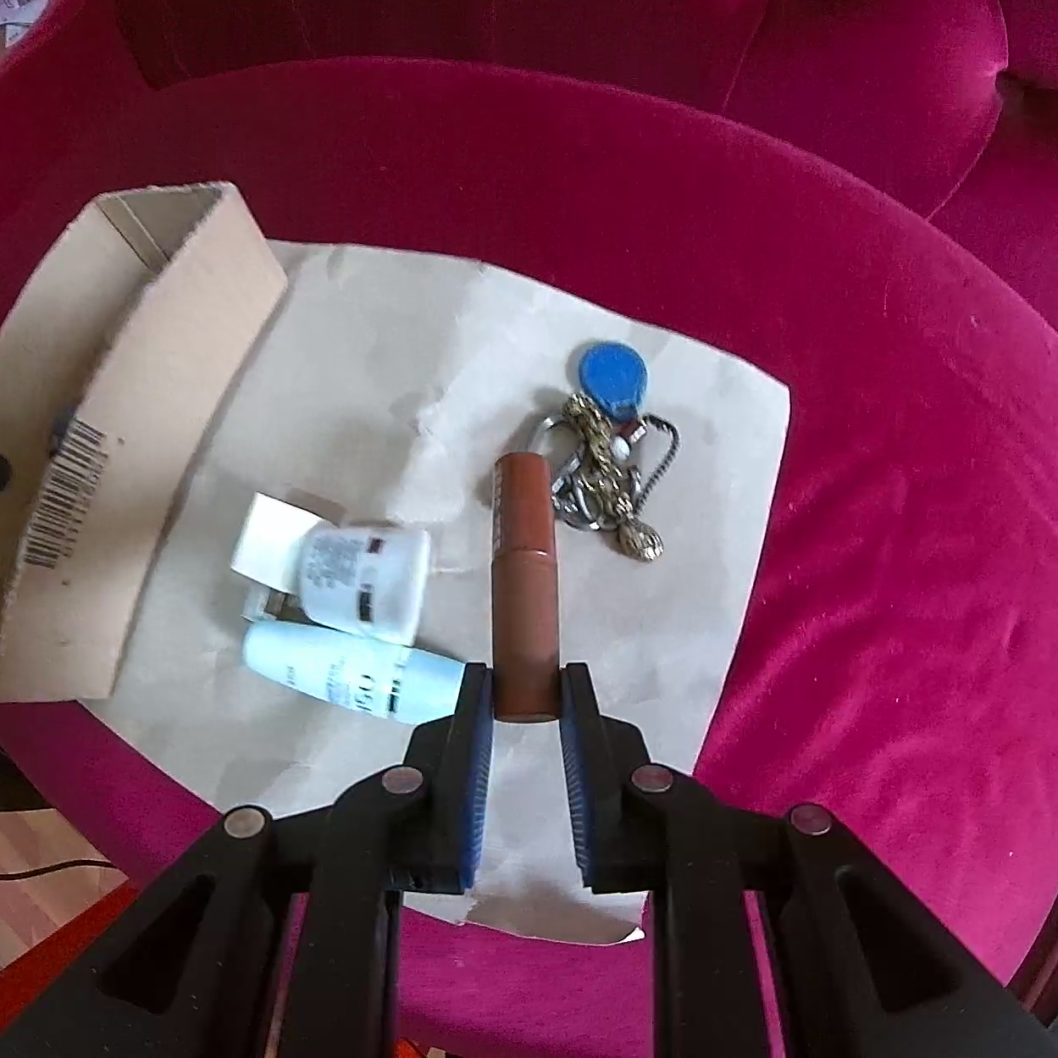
- When a scanner sweeps this picture from top to bottom, does it reach the blue tag at (612, 376) later than the white bottle at (366, 584)?
- no
- Seen from behind a backlit sign showing this photo, does the pale blue tube at (353, 673) appear to the right or left of the brown tube at (524, 567)?
- right
- Of right or left, which half of the picture contains the white bottle at (366, 584)?
- left
- Of the two upright gridlines in a rule-of-thirds overlay, which one, right or left, is closer to the pale blue tube at (353, 673)?
- left
- After a 180-degree roll of the camera about its lens axis, is the white bottle at (366, 584) pictured to the right or left of the blue tag at (612, 376)?
- right
